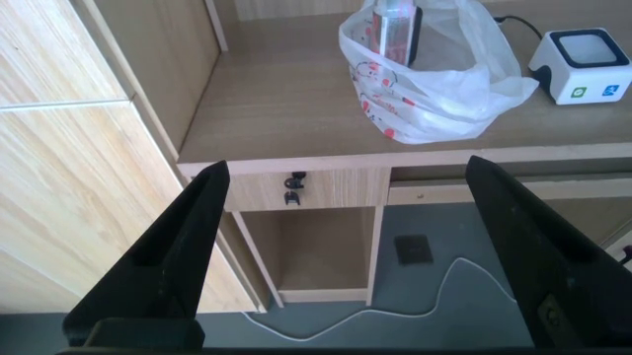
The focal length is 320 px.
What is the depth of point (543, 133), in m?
0.45
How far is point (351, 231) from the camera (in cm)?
97.5
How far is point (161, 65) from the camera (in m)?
0.42
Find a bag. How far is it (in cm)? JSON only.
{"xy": [434, 84], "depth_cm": 37.5}
